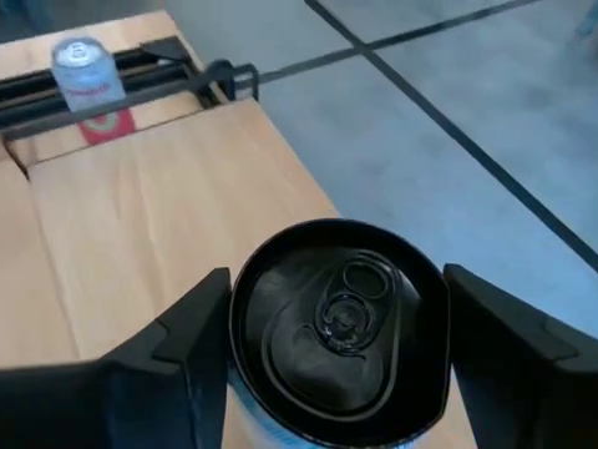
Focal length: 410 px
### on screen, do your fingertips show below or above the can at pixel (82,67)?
below

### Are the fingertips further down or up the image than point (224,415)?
up

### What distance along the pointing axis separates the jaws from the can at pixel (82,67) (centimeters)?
about 36.4 centimeters

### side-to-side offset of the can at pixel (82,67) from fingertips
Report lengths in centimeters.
23.7 centimeters left

